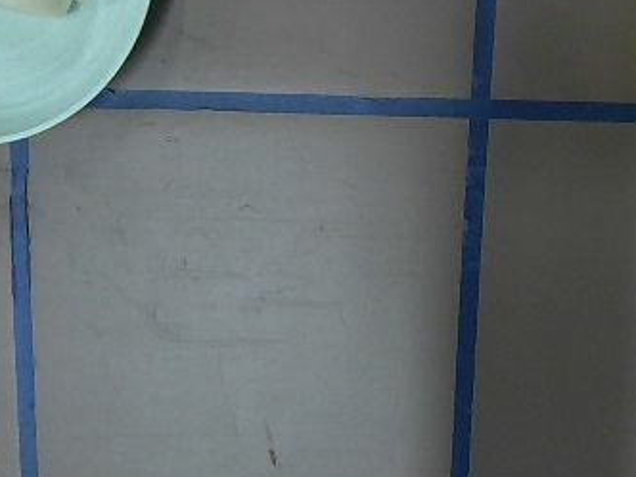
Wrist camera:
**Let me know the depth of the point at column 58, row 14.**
Around 17.3 inches.

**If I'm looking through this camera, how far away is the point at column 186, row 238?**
18.7 inches.

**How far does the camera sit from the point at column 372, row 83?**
Roughly 17.8 inches from the viewpoint.

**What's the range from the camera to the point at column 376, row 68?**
The point at column 376, row 68 sits about 17.7 inches away.

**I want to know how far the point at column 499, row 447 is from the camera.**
Close to 19.0 inches.

